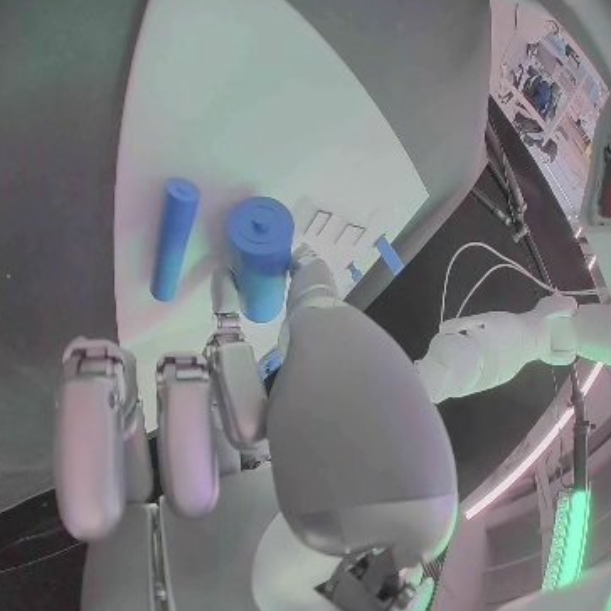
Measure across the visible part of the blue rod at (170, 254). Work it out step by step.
Physical size ≈ 4.8 cm
Opposite edges: (161, 301), (185, 180)
Apparent size = √((185 - 161)² + (301 - 180)²) = 123 px
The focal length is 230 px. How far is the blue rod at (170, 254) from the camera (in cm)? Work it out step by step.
Distance = focal length · physical size / apparent size = 230 · 4.8 / 123 = 9.0 cm
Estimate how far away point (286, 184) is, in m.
0.120
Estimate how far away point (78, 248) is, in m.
0.073
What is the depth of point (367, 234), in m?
0.238
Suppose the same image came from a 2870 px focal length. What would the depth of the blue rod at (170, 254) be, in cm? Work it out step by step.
Distance = focal length · physical size / apparent size = 2870 · 4.8 / 123 = 112.0 cm
